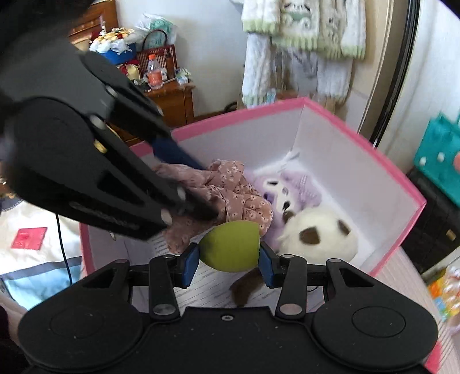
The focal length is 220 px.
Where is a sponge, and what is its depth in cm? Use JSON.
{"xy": [229, 248], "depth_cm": 14.0}
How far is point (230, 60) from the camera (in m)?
1.22
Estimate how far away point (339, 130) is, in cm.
23.0
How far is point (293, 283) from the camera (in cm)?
7.4
